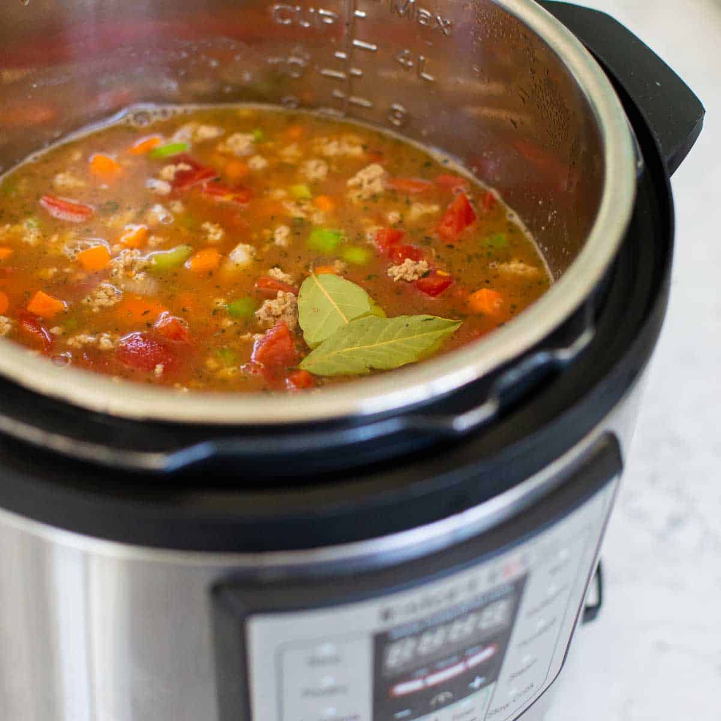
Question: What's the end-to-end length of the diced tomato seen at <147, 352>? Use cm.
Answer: Roughly 2.6 cm

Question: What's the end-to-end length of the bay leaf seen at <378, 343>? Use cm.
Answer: Roughly 6.6 cm

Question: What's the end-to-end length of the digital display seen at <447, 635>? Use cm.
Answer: Roughly 4.7 cm

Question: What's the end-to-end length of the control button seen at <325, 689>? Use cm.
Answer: Roughly 1.6 cm

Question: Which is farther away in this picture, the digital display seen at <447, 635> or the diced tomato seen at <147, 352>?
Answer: The diced tomato

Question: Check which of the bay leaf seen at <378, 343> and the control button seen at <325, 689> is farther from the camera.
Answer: The bay leaf

